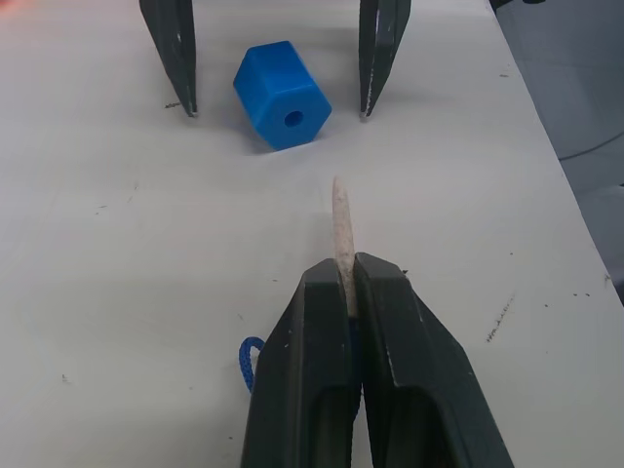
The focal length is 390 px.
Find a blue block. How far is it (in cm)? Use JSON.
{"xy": [287, 107], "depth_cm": 13.9}
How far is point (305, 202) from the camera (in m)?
0.142
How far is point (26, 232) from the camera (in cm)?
13.1
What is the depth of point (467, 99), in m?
0.180
